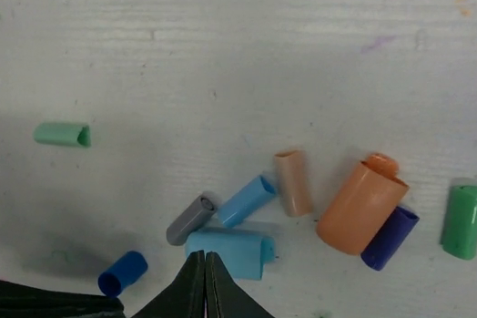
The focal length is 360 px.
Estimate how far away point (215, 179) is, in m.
0.19
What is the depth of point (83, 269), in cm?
23.4
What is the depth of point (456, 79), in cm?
14.2
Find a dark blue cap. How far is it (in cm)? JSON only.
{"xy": [125, 271], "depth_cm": 20.3}
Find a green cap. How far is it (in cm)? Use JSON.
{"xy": [467, 200], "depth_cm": 14.7}
